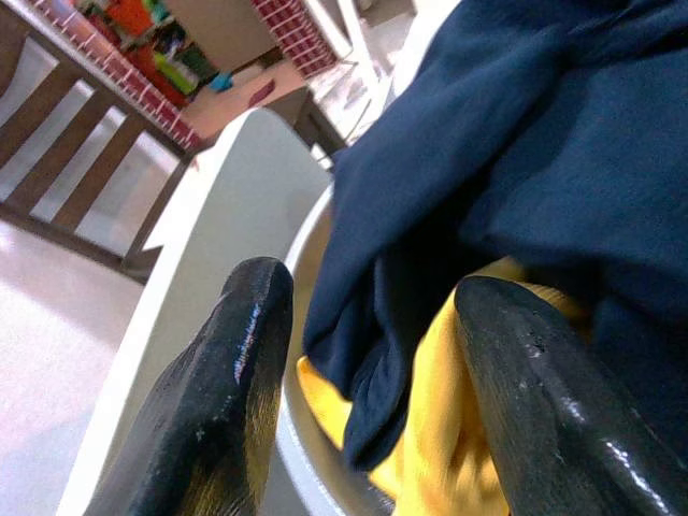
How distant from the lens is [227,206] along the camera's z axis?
0.344 metres

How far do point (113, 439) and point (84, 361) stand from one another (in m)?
0.880

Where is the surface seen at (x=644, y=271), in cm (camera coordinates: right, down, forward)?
(6.0, 0.2, 8.4)

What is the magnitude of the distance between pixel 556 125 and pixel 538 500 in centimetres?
9.5

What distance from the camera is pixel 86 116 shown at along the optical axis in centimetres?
98.2

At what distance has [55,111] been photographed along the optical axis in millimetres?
966

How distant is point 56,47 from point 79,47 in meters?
0.080

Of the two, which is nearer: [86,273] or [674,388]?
[674,388]

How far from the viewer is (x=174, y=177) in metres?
1.019

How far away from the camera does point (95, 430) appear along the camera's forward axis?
0.766ft

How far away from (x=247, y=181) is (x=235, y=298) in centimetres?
30.5

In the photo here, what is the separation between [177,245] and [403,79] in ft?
0.619

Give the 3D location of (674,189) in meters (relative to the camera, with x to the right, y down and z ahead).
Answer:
(0.068, -0.014, 0.087)

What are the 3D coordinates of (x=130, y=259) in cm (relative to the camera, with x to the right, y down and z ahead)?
(-45.5, 0.1, 90.0)

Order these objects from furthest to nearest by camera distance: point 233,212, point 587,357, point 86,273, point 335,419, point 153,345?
point 86,273 → point 233,212 → point 153,345 → point 335,419 → point 587,357

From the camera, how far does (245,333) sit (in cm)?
7.0

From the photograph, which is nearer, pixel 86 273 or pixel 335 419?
pixel 335 419

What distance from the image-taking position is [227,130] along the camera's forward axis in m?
0.382

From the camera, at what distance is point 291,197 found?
0.412m

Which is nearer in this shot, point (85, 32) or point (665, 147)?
point (665, 147)

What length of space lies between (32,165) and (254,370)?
3.630 ft

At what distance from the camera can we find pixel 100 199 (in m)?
1.014

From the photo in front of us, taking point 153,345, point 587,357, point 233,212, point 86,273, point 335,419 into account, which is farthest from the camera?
point 86,273
